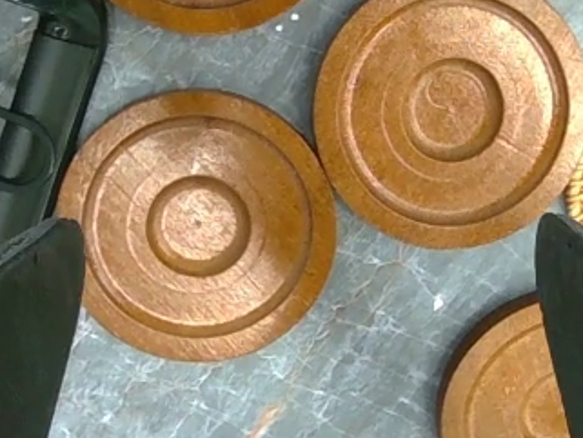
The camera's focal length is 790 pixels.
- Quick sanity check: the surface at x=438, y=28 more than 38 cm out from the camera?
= No
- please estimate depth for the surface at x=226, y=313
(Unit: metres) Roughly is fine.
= 0.32
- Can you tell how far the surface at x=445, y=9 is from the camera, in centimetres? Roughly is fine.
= 29
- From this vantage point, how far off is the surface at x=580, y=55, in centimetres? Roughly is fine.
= 30
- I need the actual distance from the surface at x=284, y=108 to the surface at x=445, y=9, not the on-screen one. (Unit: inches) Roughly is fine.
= 3
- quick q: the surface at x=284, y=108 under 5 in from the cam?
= No
